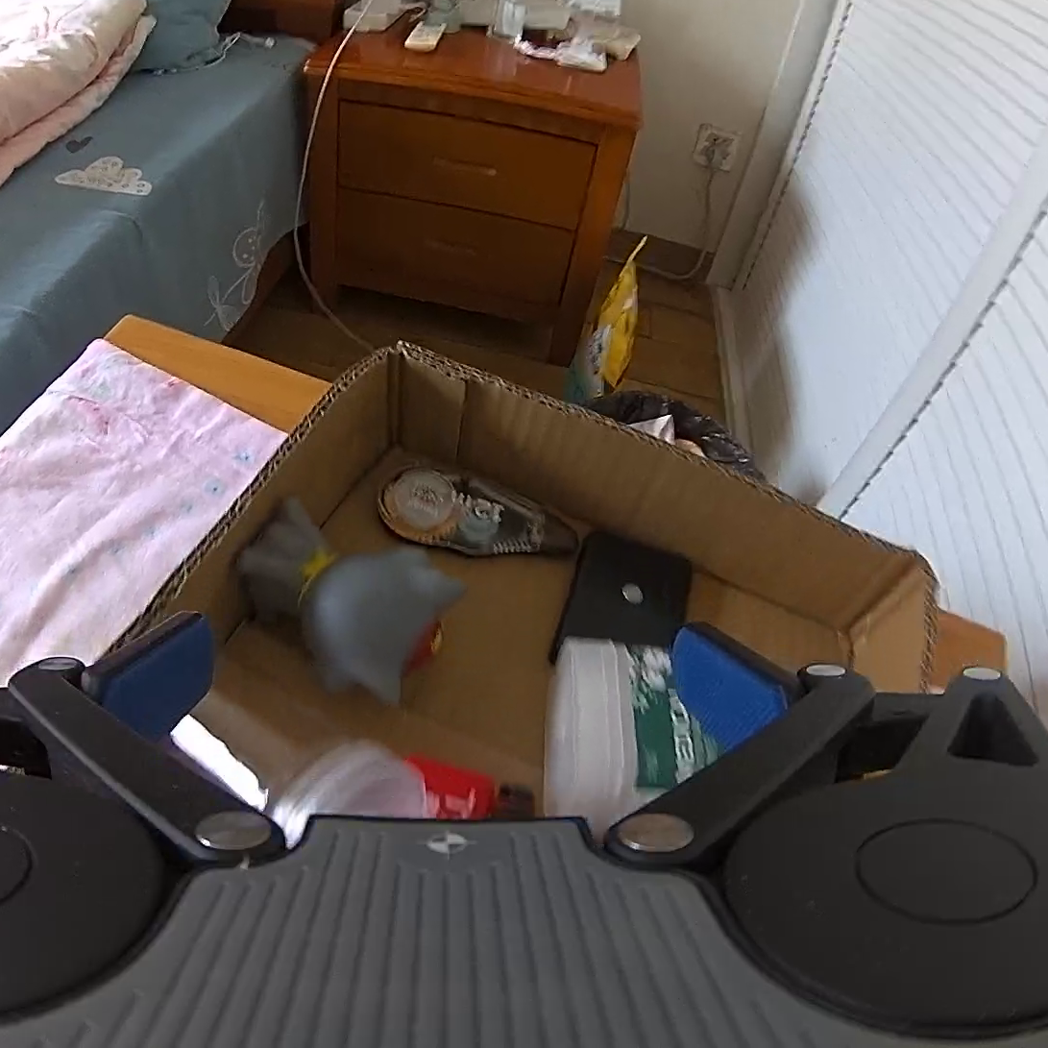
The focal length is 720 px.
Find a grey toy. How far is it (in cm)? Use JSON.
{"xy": [366, 612], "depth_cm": 23.6}
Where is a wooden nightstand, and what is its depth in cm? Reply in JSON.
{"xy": [468, 169], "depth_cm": 97.8}
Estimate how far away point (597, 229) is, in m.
1.010
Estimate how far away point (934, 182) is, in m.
0.626
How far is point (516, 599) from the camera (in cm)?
29.2
